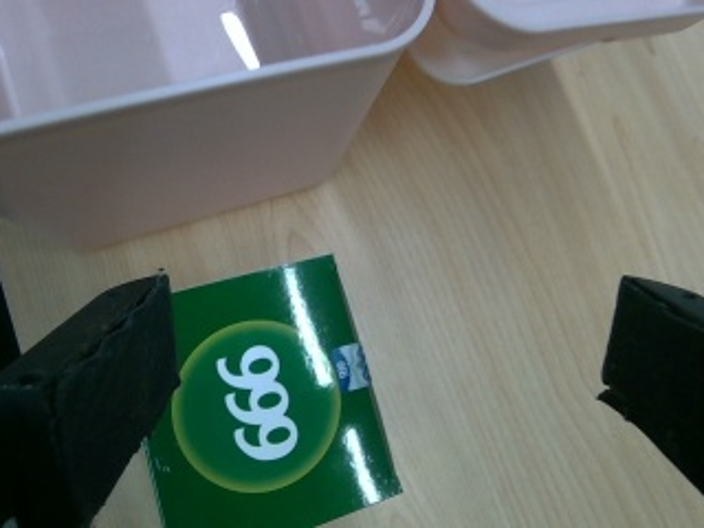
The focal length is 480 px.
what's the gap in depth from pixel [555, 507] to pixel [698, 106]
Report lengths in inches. Approximately 3.0 inches.
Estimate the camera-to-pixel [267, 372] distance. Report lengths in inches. 6.2 inches or so.
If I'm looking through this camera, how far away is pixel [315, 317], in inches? Its depth is about 6.5 inches.
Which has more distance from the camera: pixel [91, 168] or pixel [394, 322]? Pixel [394, 322] is farther.
